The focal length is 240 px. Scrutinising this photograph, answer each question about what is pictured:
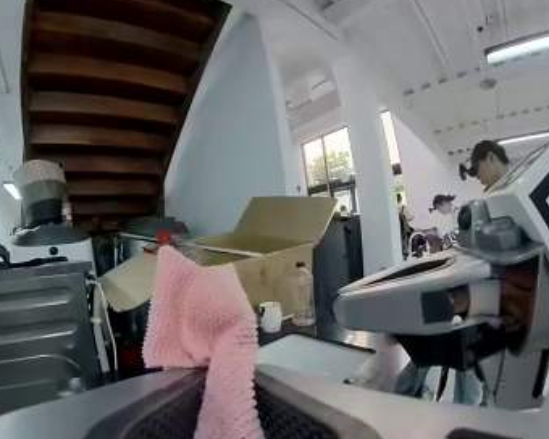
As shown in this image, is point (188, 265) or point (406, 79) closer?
point (188, 265)

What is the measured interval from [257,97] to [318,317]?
4.213ft

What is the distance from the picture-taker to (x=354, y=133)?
1.930 m

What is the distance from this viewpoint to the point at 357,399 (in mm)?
67

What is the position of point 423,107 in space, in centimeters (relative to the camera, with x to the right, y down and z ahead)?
(198.7, -148.4, 299.8)

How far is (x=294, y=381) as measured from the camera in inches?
3.17

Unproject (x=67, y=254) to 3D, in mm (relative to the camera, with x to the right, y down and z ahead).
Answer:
(-1152, 171, 1055)

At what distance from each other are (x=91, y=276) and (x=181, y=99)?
1649 millimetres

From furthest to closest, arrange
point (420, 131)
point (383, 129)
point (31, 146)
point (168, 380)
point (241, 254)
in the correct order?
point (420, 131) > point (383, 129) > point (31, 146) > point (241, 254) > point (168, 380)

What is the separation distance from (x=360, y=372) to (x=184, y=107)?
202.5cm

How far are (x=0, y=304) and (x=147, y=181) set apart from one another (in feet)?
6.645

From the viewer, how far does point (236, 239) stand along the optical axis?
131.8cm

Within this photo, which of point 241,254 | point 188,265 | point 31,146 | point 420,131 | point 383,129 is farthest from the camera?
point 420,131

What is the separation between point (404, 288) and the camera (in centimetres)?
13.5

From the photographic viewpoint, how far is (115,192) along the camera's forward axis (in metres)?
1.979

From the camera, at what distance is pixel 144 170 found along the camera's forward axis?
2.024 meters

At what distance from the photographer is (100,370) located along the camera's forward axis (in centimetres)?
53.1

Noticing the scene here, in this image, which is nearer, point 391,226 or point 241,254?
point 241,254

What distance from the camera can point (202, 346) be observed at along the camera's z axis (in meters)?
0.093

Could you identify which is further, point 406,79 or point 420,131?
point 420,131

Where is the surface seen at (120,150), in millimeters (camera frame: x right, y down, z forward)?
(-1270, -618, 1787)

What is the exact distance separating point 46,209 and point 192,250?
3.478ft

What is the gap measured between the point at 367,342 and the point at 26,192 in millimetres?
1970
